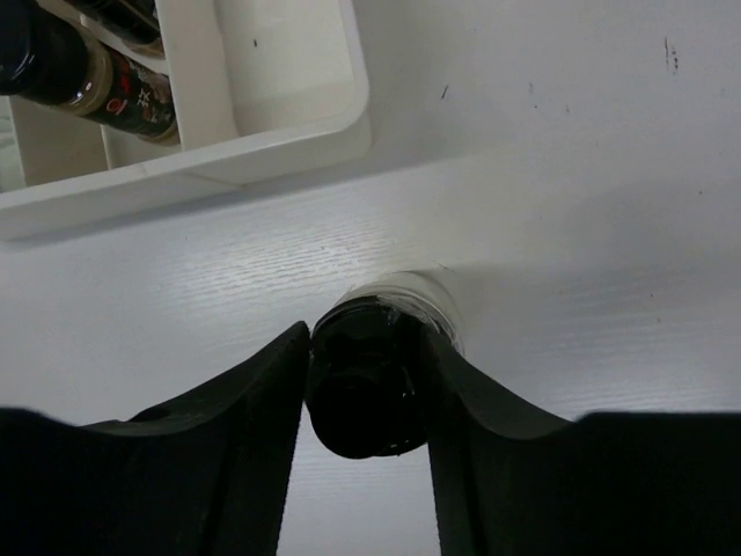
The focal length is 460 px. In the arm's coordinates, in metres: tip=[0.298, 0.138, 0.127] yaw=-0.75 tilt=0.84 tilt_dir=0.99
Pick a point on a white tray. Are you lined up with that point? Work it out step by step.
White tray: pixel (276, 66)
Going straight down, the gripper lands at: (363, 333)
Gap right in the picture ≈ -0.077 m
Gap up in the picture ≈ 0.134 m
Picture right, in the arm's axes = (cos(yaw), sin(yaw)) = (cos(-0.75), sin(-0.75)) = (0.732, -0.682)
Picture up, in the arm's axes = (-sin(yaw), cos(yaw)) = (0.682, 0.732)
Move = gap right × picture right + gap up × picture up = -0.077 × (0.732, -0.682) + 0.134 × (0.682, 0.732) = (0.035, 0.151) m
Goal = tip + move = (0.298, 0.138) + (0.035, 0.151) = (0.333, 0.289) m
Distance to move = √(0.035² + 0.151²) = 0.155 m
Lined up (within 0.02 m)? 0.155 ≥ 0.02, so no
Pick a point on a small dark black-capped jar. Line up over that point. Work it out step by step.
Small dark black-capped jar: pixel (54, 64)
Going straight down, the gripper lands at: (363, 333)
Gap right in the picture ≈ -0.127 m
Gap up in the picture ≈ 0.101 m
Picture right, in the arm's axes = (cos(yaw), sin(yaw)) = (cos(-0.75), sin(-0.75)) = (0.732, -0.682)
Picture up, in the arm's axes = (-sin(yaw), cos(yaw)) = (0.682, 0.732)
Move = gap right × picture right + gap up × picture up = -0.127 × (0.732, -0.682) + 0.101 × (0.682, 0.732) = (-0.024, 0.161) m
Goal = tip + move = (0.298, 0.138) + (-0.024, 0.161) = (0.274, 0.299) m
Distance to move = √((-0.024)² + 0.161²) = 0.163 m
Lined up already (within 0.02 m)? 0.163 ≥ 0.02, so no
